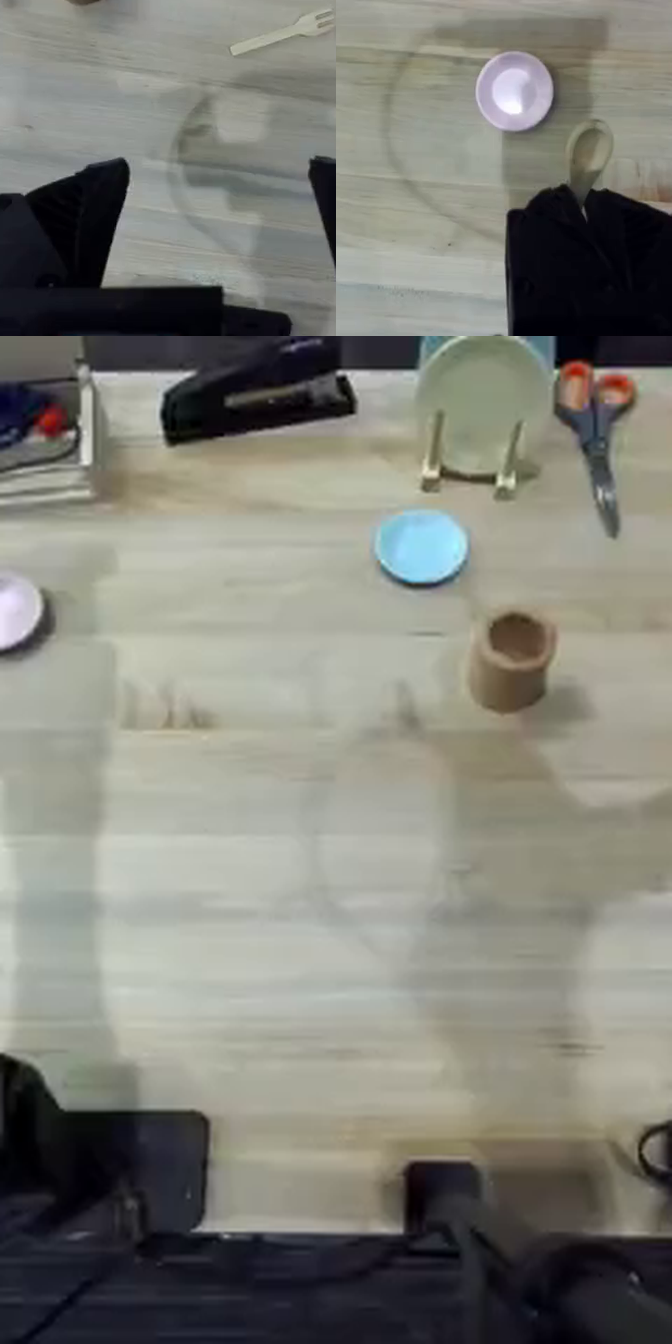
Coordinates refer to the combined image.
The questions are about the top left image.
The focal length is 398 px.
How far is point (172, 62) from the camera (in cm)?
42.2
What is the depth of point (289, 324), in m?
0.447
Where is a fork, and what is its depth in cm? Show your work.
Pixel: (283, 32)
Endpoints: (230, 52), (334, 17)
Size in pixels = sqrt((334 - 230)^2 + (52 - 17)^2) = 110 px
Actual size: about 11.4 cm
Depth = focal length * actual size / size in pixels = 398 * 11.4 / 110 = 41.2 cm
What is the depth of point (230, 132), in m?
0.429
